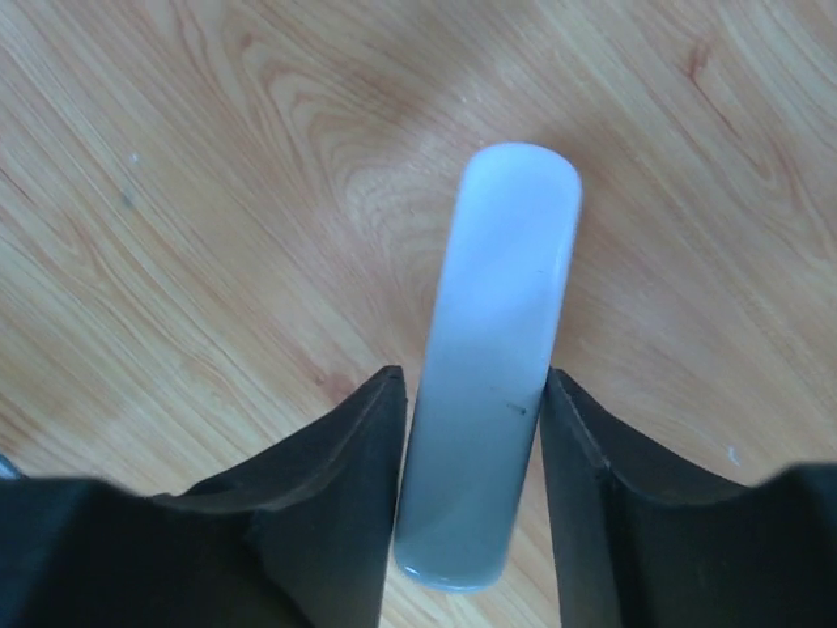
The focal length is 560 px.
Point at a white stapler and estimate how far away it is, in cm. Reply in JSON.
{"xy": [498, 301], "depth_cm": 12.2}
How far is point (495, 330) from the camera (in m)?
0.122
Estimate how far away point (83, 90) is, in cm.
16.2
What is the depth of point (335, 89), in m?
0.156
